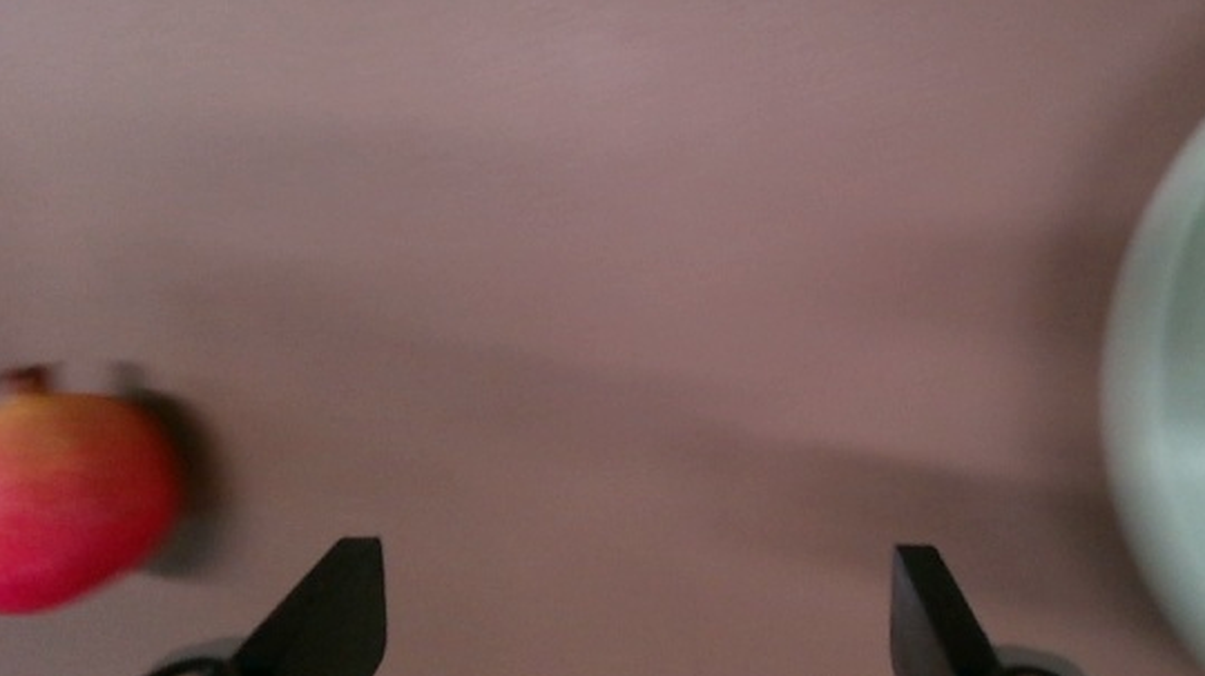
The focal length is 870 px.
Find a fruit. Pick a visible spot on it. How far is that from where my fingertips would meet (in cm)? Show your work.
Where the fingertips would meet: pixel (645, 563), depth ≈ 16.4 cm
Fruit: pixel (79, 467), depth ≈ 30.3 cm
Forward = object depth - fingertip depth = 30.3 - 16.4 = 13.9 cm
Right of the fingertips ≈ -21.0 cm
Down from the fingertips ≈ 1.8 cm
Total distance = sqrt(forward^2 + right^2 + down^2) = sqrt(13.9^2 + (-21.0)^2 + 1.8^2) = 25.2 cm
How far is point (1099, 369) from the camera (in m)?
0.25
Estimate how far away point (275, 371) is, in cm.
32.9
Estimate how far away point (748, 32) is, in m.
0.27
